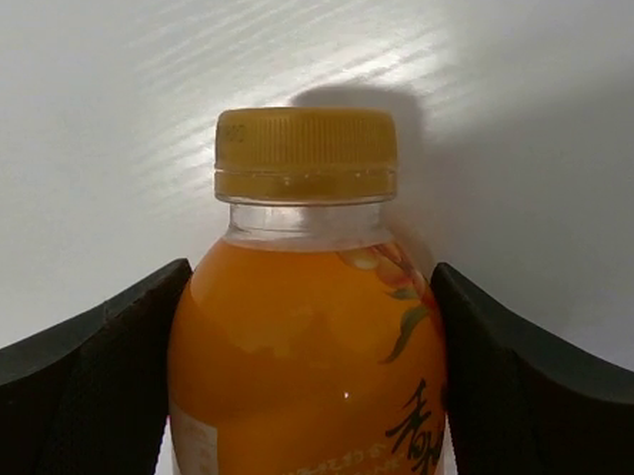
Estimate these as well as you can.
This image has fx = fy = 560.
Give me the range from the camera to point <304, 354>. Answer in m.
Approximately 0.100 meters.
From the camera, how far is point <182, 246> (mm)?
Approximately 171 millimeters.
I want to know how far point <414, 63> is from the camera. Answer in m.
Approximately 0.137 meters.
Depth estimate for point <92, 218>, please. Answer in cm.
Approximately 17.8 centimeters.
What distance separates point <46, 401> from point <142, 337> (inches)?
Approximately 1.4 inches.
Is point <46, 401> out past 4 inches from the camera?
Nope.
